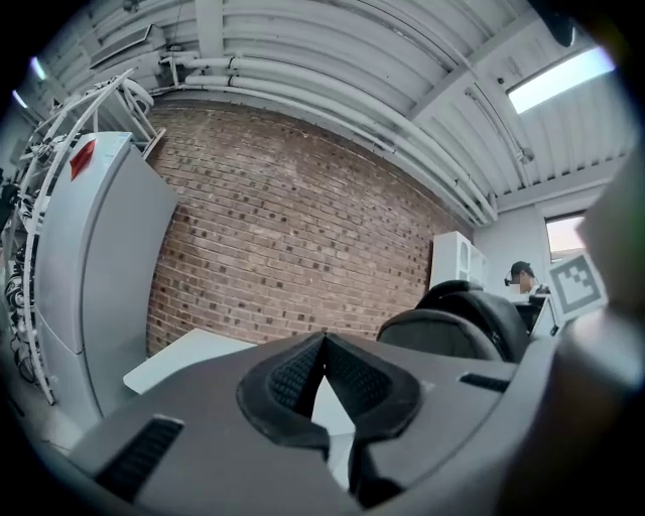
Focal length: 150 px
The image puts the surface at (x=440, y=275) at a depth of 117.4 cm.
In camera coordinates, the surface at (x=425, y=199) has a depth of 145.7 cm.
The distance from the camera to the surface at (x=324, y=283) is 101.1 cm.
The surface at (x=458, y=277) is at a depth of 103.2 cm.
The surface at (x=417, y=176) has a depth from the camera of 142.5 cm.
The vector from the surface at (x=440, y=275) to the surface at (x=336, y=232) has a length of 104.5 cm.
